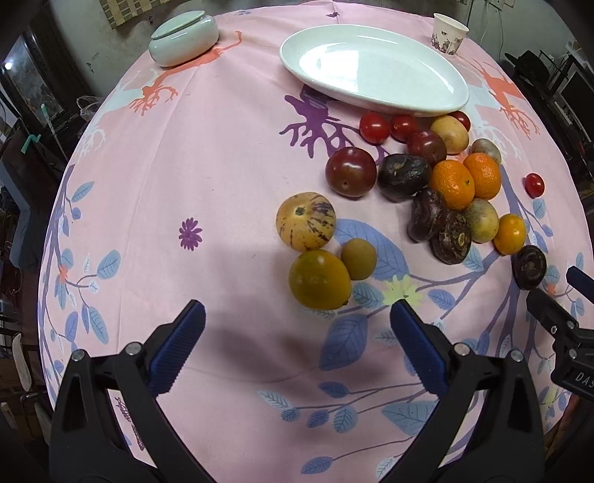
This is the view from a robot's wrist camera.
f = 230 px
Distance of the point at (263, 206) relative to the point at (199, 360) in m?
The 3D distance between the point at (199, 360) and the point at (263, 206) comes to 0.137 m.
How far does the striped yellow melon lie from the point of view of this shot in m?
The striped yellow melon lies at roughly 0.147 m from the camera.
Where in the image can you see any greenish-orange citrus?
(319, 279)
